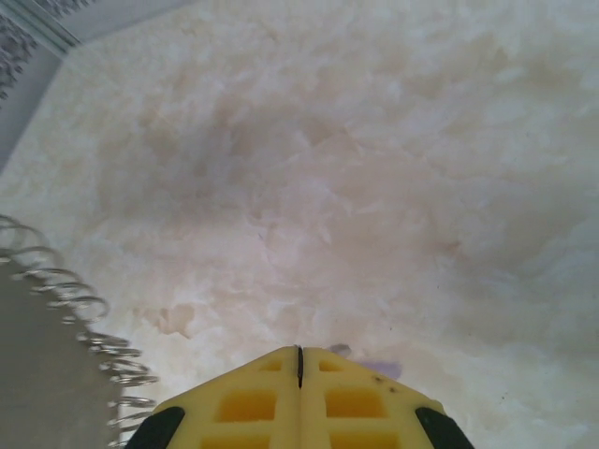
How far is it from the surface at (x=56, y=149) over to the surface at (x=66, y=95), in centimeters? 12.5 cm
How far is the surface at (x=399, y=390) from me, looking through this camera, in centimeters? 7.0 cm
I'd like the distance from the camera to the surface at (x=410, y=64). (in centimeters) 29.4 cm
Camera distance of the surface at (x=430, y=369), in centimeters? 20.3 cm
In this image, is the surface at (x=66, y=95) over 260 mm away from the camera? yes
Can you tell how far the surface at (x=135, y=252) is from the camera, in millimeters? 365 mm
